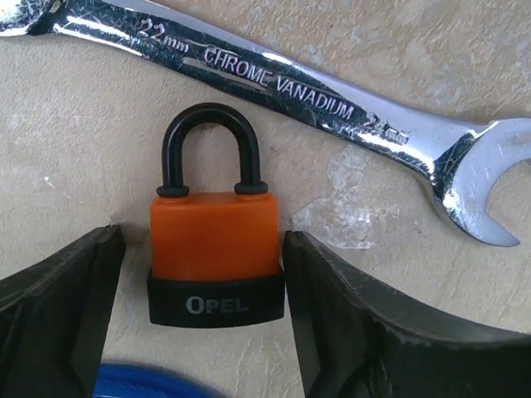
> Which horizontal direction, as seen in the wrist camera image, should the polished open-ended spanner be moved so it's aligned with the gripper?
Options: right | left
left
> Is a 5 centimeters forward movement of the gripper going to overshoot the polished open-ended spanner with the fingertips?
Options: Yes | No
Yes
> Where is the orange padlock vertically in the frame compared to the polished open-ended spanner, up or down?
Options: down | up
down
